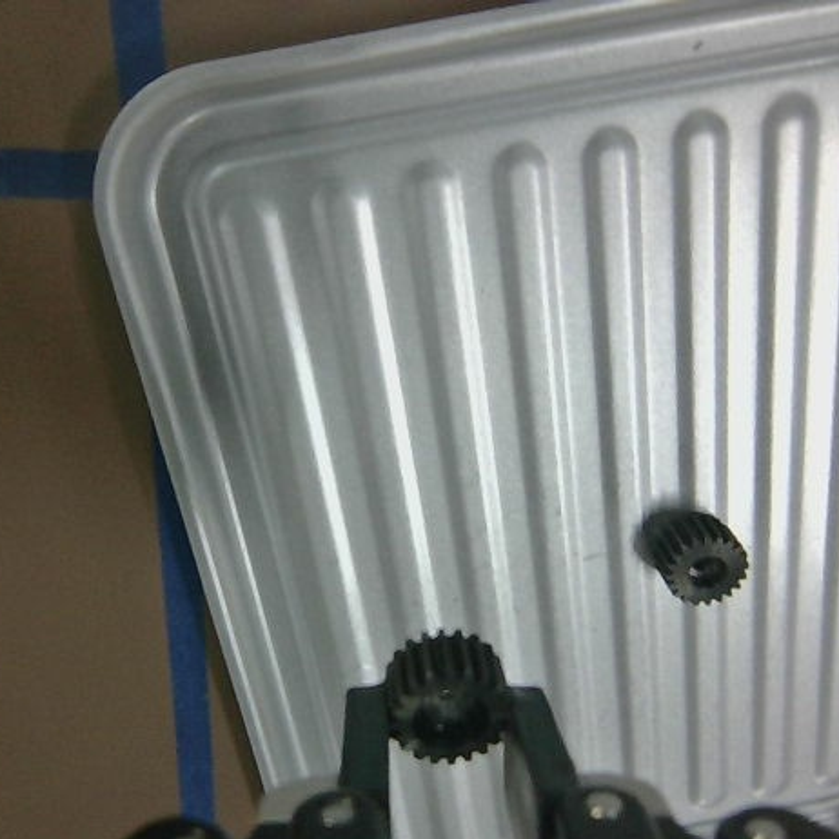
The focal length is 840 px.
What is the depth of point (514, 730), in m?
0.133
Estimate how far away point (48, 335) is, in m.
0.191
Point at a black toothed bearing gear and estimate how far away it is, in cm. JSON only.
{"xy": [444, 687], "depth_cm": 14.4}
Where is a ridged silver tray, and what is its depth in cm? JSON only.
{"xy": [345, 364], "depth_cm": 19.8}
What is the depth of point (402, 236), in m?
0.187
